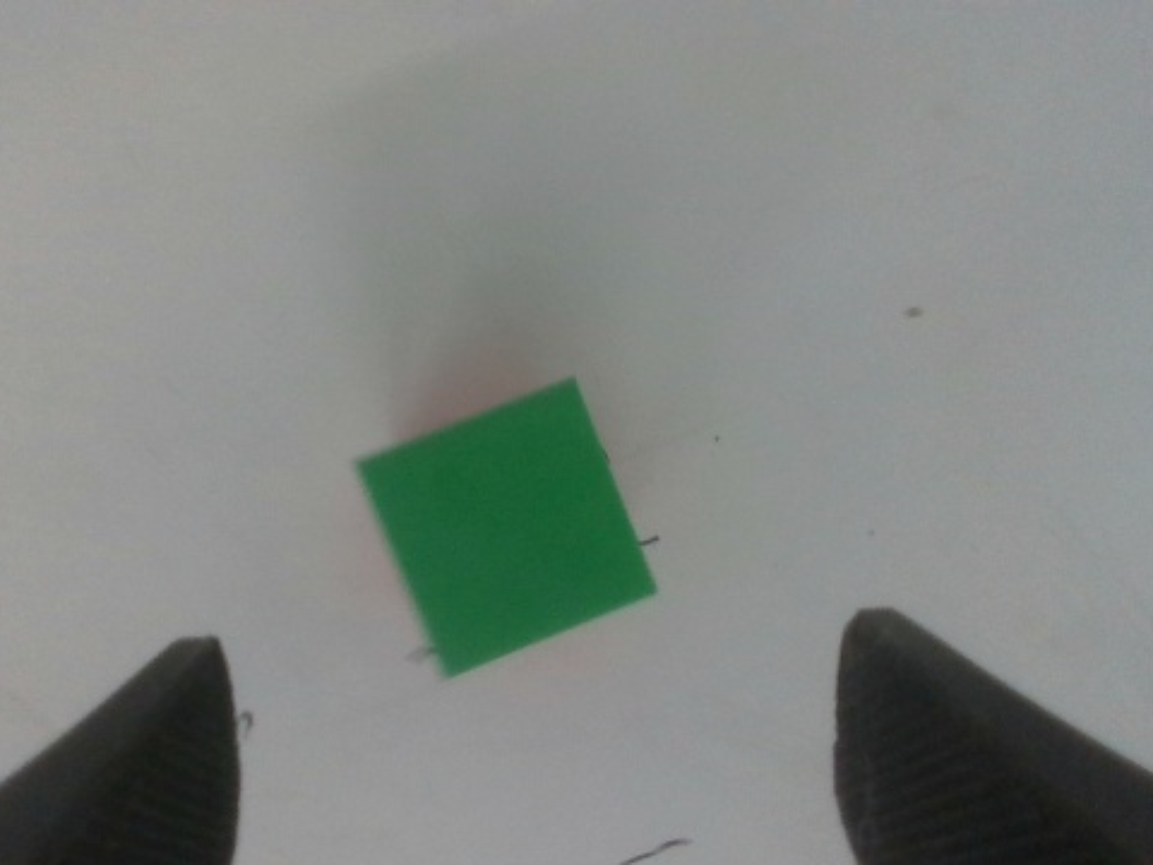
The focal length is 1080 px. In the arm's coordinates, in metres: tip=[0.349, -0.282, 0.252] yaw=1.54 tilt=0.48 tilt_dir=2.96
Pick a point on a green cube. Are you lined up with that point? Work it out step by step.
Green cube: at (496, 500)
Going straight down, the gripper lands at: (504, 629)
Gap right in the picture ~ -0.002 m
Gap up in the picture ~ 0.025 m
Picture right, in the arm's axes = (cos(yaw), sin(yaw)) = (cos(1.54), sin(1.54)) = (0.031, 1.000)
Picture up, in the arm's axes = (-sin(yaw), cos(yaw)) = (-1.000, 0.031)
Move = gap right * picture right + gap up * picture up = -0.002 * (0.031, 1.000) + 0.025 * (-1.000, 0.031) = (-0.025, -0.001) m
Goal = tip + move = (0.349, -0.282) + (-0.025, -0.001) = (0.324, -0.283) m
Distance to move = sqrt((-0.025)**2 + (-0.001)**2) = 0.025 m
Lined up (within 0.02 m)? 0.025 >= 0.02, so no
